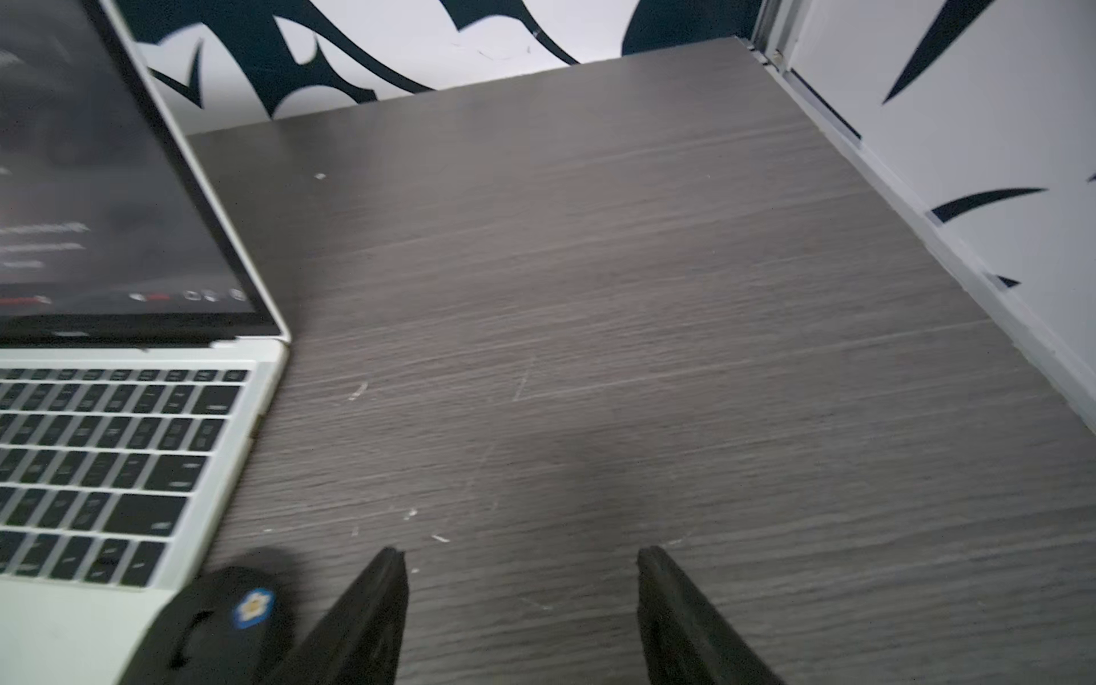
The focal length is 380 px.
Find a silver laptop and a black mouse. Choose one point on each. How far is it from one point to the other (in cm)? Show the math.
Silver laptop: at (146, 336), depth: about 23.4 cm
Black mouse: at (218, 636), depth: about 14.8 cm
Offset across the image: about 15.8 cm
Depth offset = 23.4 - 14.8 = 8.6 cm
Total distance = sqrt(offset across the image^2 + depth offset^2) = sqrt(15.8^2 + 8.6^2) = 18.0 cm
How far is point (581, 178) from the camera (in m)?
0.294
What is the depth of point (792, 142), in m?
0.298
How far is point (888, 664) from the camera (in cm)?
13.4
